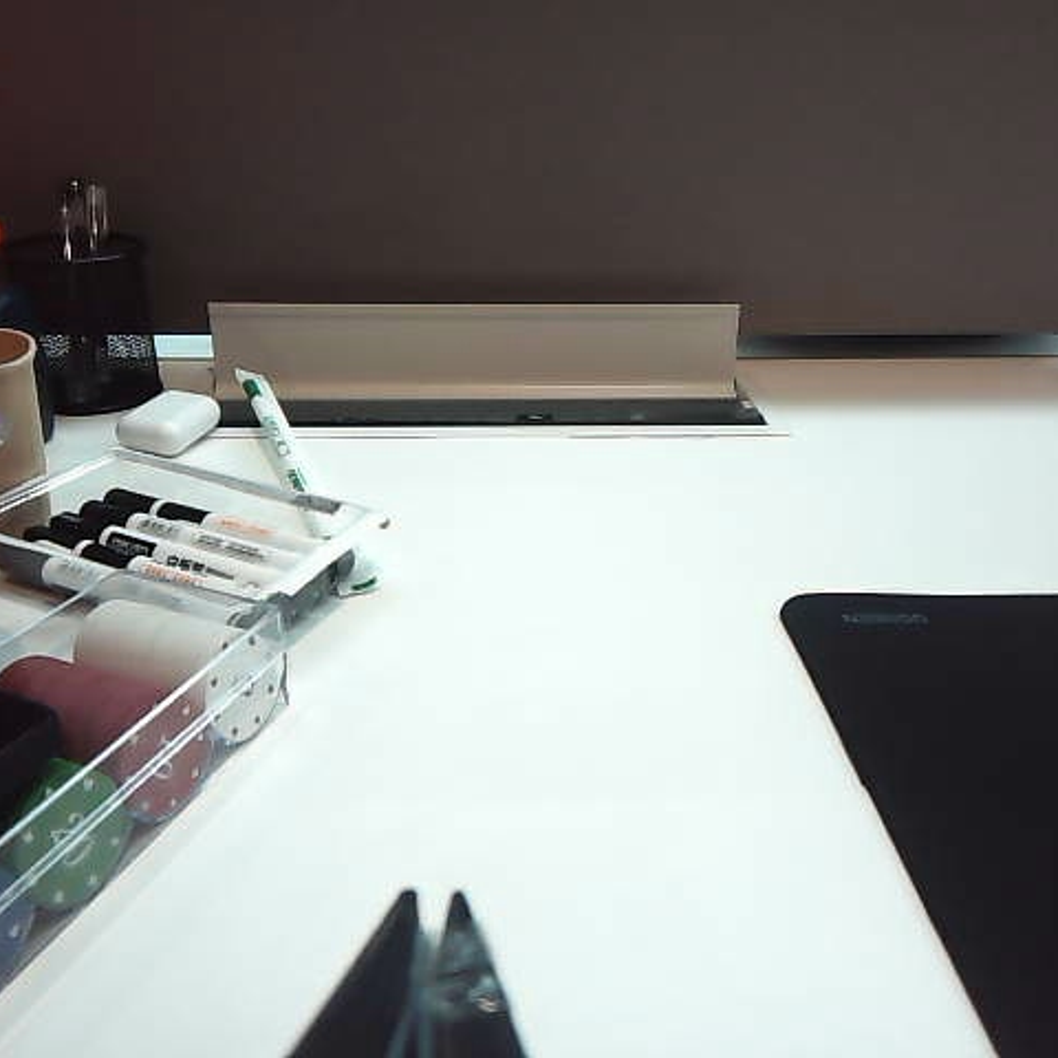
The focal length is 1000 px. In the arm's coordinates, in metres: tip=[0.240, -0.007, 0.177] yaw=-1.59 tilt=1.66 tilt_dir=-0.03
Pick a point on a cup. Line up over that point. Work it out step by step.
Cup: pixel (1, 373)
Going straight down, the gripper lands: below the image
Error right in the image ≈ -0.224 m
Error up in the image ≈ 0.361 m
Image right, in the arm's axes = (cos(yaw), sin(yaw)) = (cos(-1.59), sin(-1.59)) = (-0.019, -1.000)
Image up, in the arm's axes = (-sin(yaw), cos(yaw)) = (1.000, -0.019)
Move = error right * image right + error up * image up = -0.224 * (-0.019, -1.000) + 0.361 * (1.000, -0.019) = (0.365, 0.217) m
Goal = tip + move = (0.240, -0.007) + (0.365, 0.217) = (0.605, 0.210) m
Length of the move = sqrt(0.365^2 + 0.217^2) = 0.425 m
Lined up before the move (within 0.02 m)? 0.425 >= 0.02, so no
